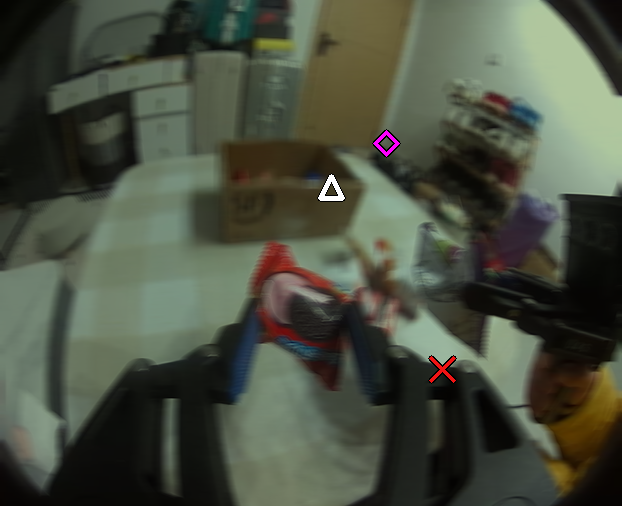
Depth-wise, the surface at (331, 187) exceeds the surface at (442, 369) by 30 cm.
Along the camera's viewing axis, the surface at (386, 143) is 308 cm out.
